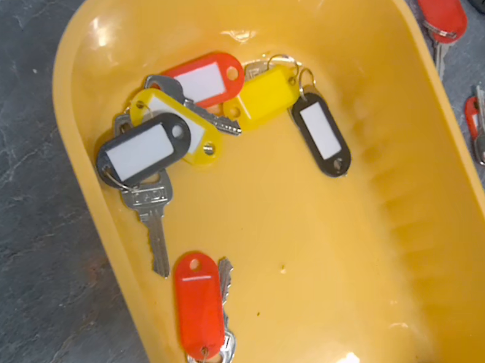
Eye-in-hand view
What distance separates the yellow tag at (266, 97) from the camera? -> 228 millimeters
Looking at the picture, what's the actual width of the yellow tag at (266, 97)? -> 23 millimeters
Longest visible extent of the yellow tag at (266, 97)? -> 43 millimeters
